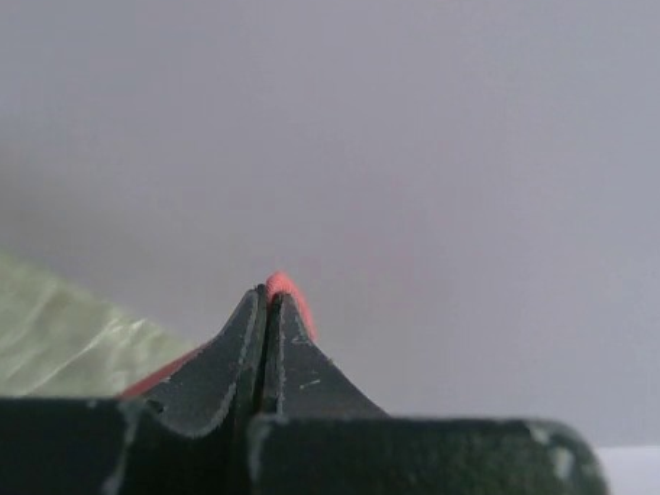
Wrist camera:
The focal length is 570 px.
Camera-to-pixel (479, 178) range (inches)? Digits only.
14.5
Camera-to-pixel (432, 384) range (inches)? Digits only.
27.6
Camera-to-pixel (207, 287) range (inches)? Digits only.
20.7
